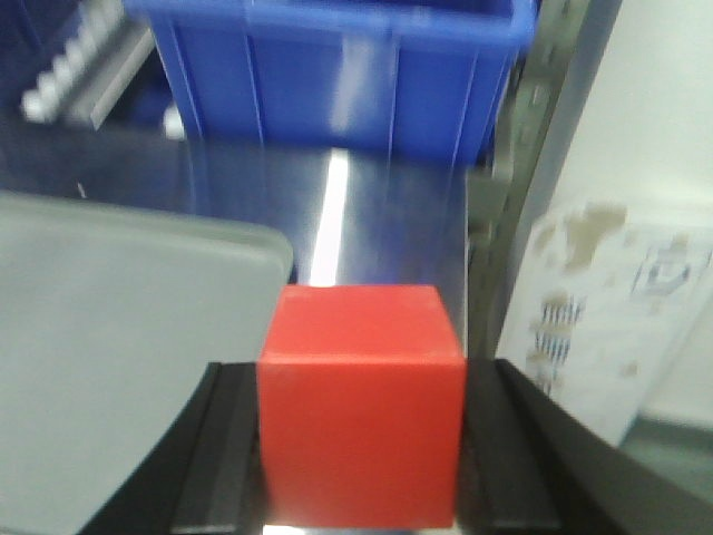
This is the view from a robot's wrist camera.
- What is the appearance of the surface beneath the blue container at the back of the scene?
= A dark, shiny, reflective surface.
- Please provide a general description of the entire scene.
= A red block is in the foreground between the dark fingers of a gripper. A flat grey object lies on the left, and a blue container stands at the back on a dark, shiny surface. On the right is a white item with brownish and dark printed markings.
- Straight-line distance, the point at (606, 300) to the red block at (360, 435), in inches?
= 35.7
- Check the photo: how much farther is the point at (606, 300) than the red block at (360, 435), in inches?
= 31.9
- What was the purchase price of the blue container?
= The photo cannot tell.
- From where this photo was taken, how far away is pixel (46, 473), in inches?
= 12.1
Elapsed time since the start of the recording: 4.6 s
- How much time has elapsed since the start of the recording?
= The elapsed time since the start of the recording is 4.6 seconds.
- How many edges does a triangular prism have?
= A triangular prism has nine edges.
